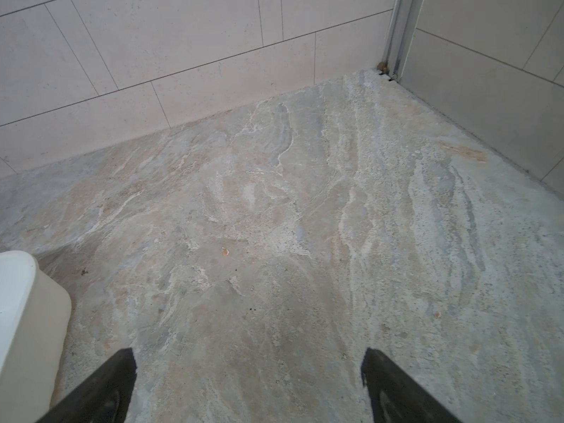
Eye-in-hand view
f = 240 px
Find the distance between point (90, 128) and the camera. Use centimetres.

42.0 centimeters

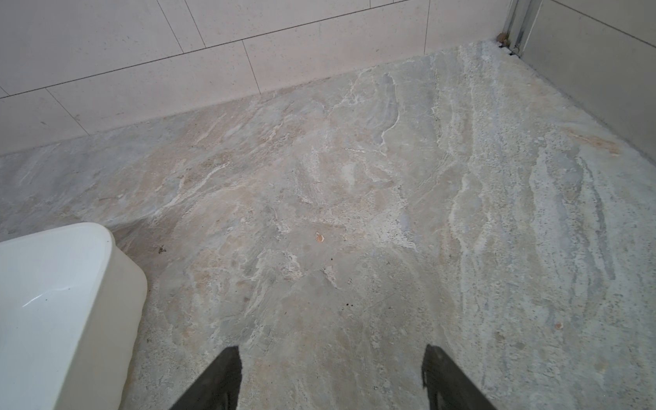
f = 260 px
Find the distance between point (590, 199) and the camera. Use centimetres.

24.1 centimeters

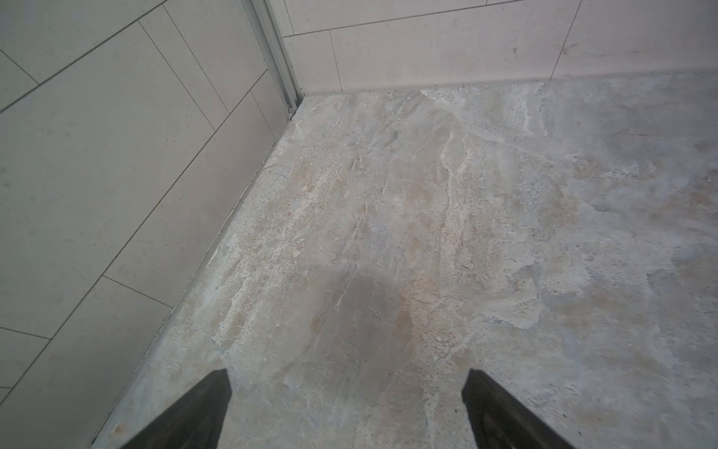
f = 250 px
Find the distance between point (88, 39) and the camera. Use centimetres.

20.9 centimeters

